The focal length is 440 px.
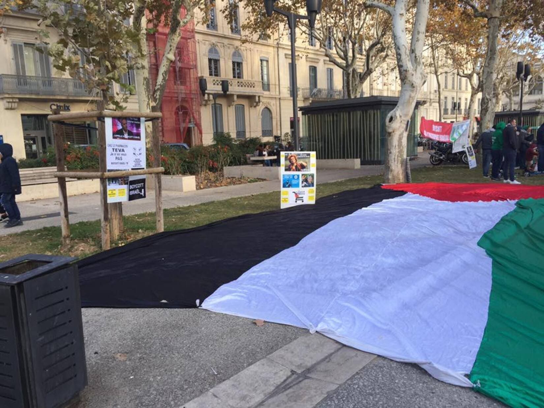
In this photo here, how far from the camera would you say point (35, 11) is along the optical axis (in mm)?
27062

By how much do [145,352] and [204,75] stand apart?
34.5 metres

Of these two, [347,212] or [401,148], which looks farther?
[401,148]

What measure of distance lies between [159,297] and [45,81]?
28.3 meters

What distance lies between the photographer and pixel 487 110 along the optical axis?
1955 centimetres

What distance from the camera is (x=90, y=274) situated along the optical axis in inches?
211

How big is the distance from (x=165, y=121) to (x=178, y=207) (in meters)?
24.9

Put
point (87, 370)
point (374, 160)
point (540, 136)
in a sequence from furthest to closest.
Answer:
point (374, 160) > point (540, 136) > point (87, 370)

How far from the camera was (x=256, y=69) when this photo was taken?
39.5 m

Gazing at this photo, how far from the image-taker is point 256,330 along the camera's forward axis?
392cm

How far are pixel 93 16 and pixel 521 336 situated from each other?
21.6 feet

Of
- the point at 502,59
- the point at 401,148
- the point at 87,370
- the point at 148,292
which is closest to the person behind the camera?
the point at 87,370

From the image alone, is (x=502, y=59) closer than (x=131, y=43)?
No

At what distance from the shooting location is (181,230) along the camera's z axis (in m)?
7.27

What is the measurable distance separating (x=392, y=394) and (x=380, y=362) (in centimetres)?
39

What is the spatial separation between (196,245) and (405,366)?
369cm

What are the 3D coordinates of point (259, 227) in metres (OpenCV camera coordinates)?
(-0.21, 0.39, 7.14)

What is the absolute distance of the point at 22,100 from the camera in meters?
27.3

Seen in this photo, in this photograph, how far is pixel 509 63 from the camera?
4609cm

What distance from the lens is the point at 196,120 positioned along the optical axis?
35.3 meters

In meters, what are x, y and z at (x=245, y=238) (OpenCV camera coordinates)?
(-0.40, 0.51, 6.46)

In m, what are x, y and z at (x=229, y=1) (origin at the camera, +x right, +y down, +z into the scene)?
(-3.20, -15.15, 32.81)

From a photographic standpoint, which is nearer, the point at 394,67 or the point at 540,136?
the point at 540,136
